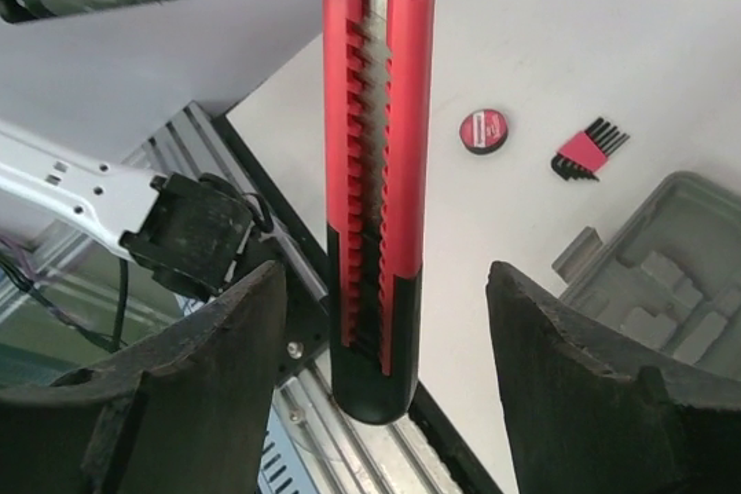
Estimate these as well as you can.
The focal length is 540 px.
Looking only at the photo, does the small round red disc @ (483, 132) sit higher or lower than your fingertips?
In the photo, the small round red disc @ (483, 132) appears higher than the fingertips.
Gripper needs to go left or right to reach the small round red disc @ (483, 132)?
Right, that's it.
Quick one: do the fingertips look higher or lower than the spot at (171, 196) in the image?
The fingertips are lower in the image.
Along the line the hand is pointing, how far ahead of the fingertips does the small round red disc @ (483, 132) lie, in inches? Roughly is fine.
11 in forward.
